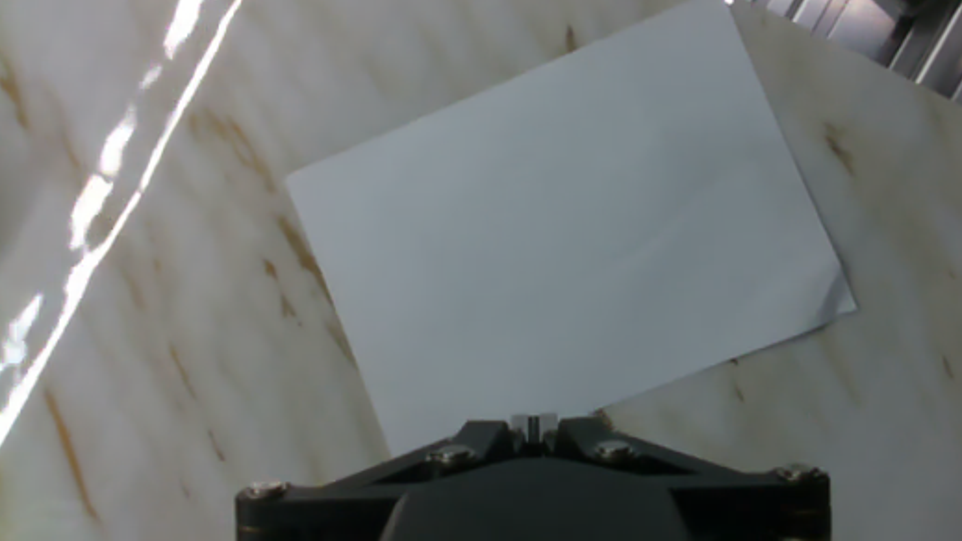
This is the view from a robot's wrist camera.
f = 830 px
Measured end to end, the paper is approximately 29 cm.
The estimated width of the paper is 21 cm.
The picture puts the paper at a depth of 51 cm.
